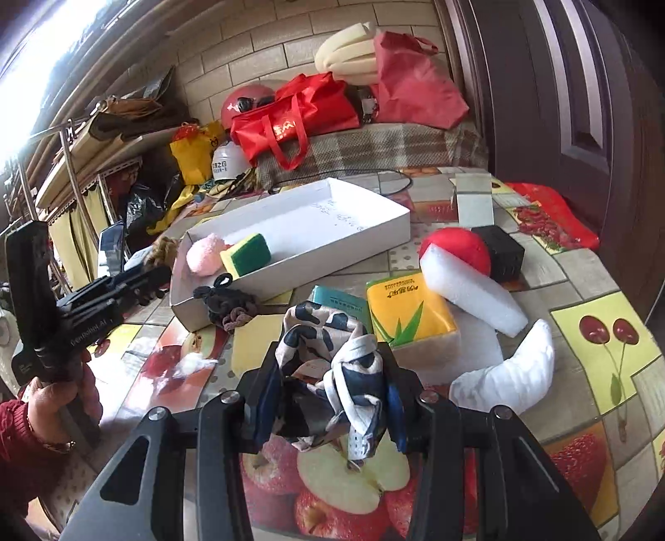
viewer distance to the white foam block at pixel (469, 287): 6 inches.
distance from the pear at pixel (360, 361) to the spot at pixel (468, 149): Not in frame.
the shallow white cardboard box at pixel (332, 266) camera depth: 11 inches.
